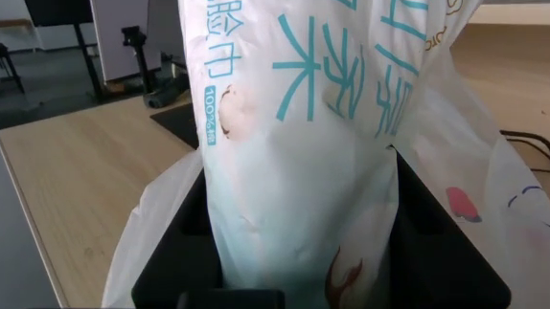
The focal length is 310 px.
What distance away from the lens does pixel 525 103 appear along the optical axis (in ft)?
1.225

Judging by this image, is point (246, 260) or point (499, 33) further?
point (499, 33)

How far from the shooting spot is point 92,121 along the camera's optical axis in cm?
55.9

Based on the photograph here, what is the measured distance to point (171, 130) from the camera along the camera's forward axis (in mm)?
492

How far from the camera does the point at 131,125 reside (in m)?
0.532

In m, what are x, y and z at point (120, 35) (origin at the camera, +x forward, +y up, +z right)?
(0.873, 0.332, -0.433)

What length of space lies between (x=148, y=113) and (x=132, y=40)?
1.332 feet

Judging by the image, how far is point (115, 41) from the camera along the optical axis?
2.858ft

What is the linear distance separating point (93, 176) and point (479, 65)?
50.4cm

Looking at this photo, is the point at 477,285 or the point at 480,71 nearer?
the point at 477,285

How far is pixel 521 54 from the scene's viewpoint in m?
0.355

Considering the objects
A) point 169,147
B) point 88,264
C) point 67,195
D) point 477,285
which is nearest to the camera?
point 477,285

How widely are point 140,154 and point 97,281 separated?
22.5 cm

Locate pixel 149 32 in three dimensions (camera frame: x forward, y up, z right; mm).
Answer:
(581, 228, -233)

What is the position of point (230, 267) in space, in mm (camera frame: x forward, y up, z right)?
(74, -27, -11)

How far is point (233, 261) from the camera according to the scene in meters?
0.073

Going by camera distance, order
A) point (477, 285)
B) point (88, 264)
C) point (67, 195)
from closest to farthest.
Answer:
point (477, 285) → point (88, 264) → point (67, 195)

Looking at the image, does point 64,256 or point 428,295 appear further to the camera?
point 64,256

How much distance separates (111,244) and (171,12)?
372 mm

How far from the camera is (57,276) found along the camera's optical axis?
0.247 metres

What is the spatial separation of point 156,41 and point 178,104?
0.117 m

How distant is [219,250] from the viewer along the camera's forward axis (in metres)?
0.075

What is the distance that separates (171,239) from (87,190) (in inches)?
13.20
